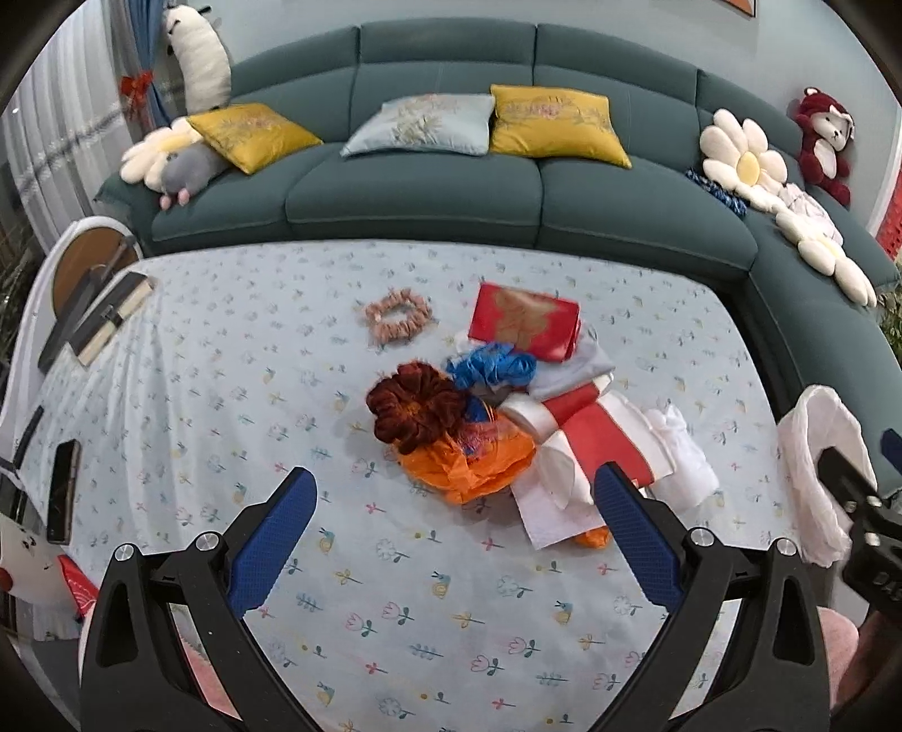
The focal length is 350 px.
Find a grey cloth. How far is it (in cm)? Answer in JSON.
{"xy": [552, 379], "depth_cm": 27.6}
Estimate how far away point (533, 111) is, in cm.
85.0
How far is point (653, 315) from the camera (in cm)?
40.4
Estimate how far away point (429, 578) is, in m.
0.228
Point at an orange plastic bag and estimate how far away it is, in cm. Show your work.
Location: (490, 466)
Edges: (426, 483), (529, 436)
Apparent size = √((529 - 426)² + (483 - 436)²) = 113 px
Real size ≈ 9.0 cm
Depth = focal length · real size / apparent size = 350 · 9.0 / 113 = 27.9 cm
